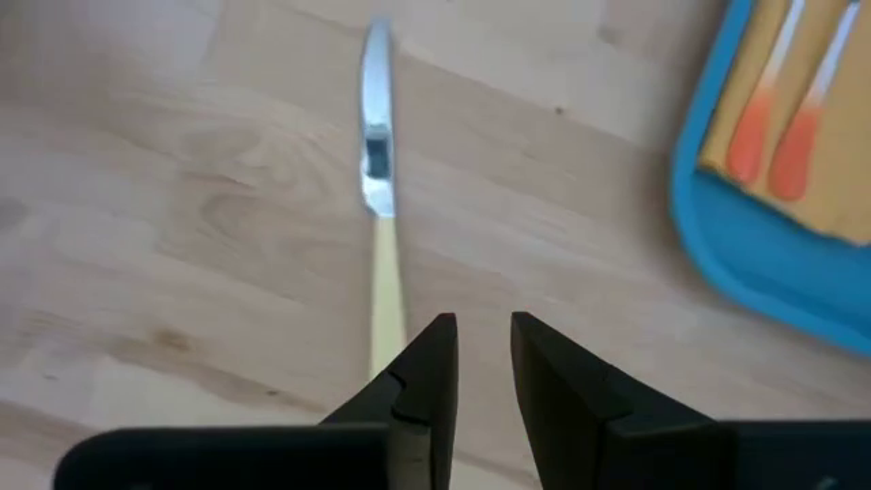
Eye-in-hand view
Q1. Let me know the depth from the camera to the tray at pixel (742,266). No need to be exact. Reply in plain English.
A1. About 25 centimetres from the camera.

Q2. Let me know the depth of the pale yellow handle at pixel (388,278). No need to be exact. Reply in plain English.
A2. About 23 centimetres from the camera.

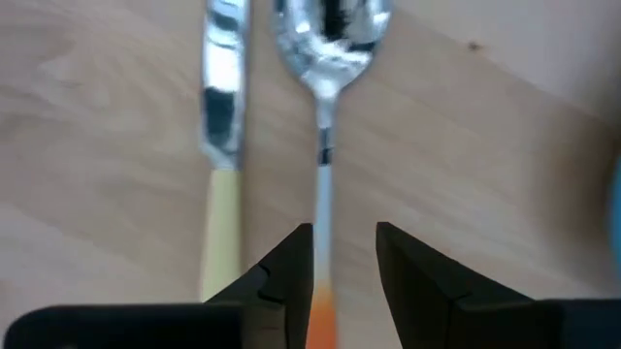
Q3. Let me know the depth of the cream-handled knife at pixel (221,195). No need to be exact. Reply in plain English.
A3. About 13 centimetres from the camera.

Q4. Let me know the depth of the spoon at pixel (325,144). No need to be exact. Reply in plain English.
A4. About 13 centimetres from the camera.

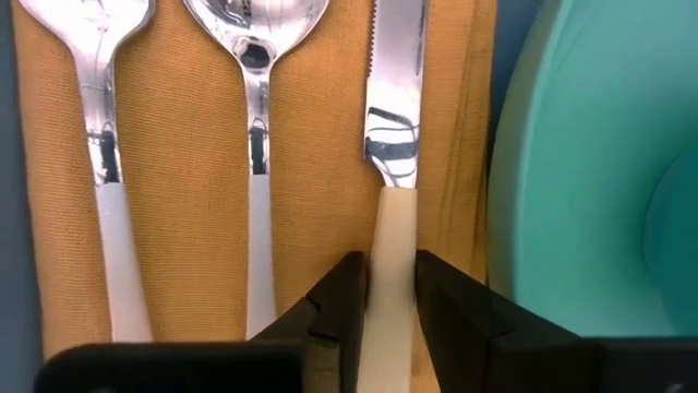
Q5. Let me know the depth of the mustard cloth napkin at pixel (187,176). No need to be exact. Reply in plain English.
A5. About 8 centimetres from the camera.

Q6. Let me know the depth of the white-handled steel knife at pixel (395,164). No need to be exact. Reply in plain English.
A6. About 10 centimetres from the camera.

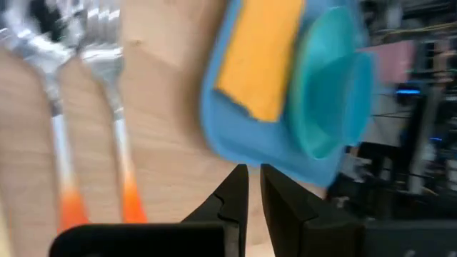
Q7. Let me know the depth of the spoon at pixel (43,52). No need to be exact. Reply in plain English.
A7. About 15 centimetres from the camera.

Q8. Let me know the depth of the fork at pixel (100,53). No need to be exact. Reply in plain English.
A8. About 18 centimetres from the camera.

